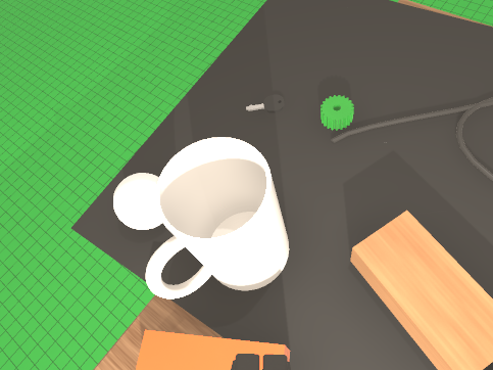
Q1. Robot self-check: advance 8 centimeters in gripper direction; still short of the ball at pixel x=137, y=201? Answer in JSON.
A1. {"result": true}

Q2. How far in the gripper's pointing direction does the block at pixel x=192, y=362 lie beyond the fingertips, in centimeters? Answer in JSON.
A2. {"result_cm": 11.9}

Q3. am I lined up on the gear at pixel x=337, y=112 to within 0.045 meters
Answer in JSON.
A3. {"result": false}

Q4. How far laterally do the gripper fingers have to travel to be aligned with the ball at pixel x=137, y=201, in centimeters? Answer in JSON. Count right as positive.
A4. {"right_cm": -10.6}

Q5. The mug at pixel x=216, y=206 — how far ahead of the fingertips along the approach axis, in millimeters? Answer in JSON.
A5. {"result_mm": 203}

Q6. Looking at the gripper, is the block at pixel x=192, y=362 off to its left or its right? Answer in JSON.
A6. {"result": "left"}

